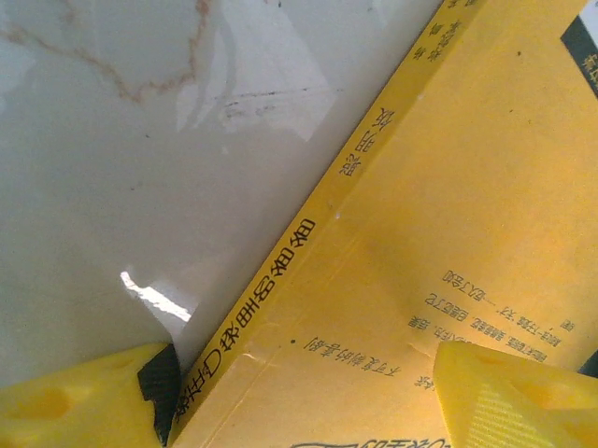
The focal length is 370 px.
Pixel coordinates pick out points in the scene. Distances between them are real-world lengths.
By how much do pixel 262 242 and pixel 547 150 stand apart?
0.074 m

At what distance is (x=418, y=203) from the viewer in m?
0.083

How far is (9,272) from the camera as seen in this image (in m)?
0.068

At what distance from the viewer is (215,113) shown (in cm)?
7.0

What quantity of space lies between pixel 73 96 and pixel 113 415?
2.20 inches

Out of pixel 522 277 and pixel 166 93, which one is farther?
pixel 522 277

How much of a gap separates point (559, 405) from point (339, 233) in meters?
0.053

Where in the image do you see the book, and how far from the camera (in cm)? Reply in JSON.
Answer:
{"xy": [448, 187], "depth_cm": 8.4}

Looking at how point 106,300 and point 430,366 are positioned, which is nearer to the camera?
point 106,300

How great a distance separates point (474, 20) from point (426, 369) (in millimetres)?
93

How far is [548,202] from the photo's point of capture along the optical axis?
99mm

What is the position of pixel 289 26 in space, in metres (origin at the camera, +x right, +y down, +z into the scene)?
(-0.002, -0.037, 0.068)

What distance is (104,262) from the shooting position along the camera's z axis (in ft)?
0.246

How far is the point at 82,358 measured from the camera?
3.32 inches

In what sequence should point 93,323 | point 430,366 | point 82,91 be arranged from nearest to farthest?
point 82,91
point 93,323
point 430,366

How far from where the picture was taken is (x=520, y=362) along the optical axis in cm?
7.6

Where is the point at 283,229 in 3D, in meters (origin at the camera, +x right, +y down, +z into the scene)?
(-0.004, 0.002, 0.090)

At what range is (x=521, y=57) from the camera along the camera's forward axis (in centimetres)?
7.7
